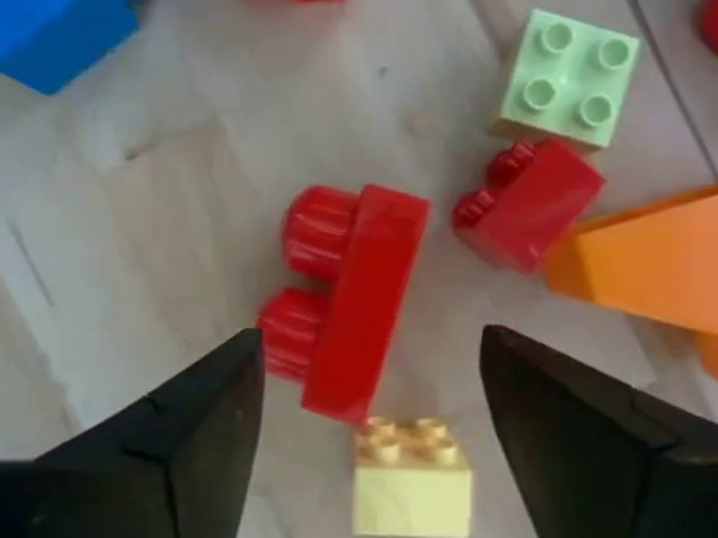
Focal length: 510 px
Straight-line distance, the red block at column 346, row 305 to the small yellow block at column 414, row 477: 5.0 cm.
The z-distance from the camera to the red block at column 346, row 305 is 13.7 cm.
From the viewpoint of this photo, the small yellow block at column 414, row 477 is 13.9 cm away.
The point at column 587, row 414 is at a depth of 7.1 cm.
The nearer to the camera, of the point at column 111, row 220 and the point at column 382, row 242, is the point at column 382, row 242.
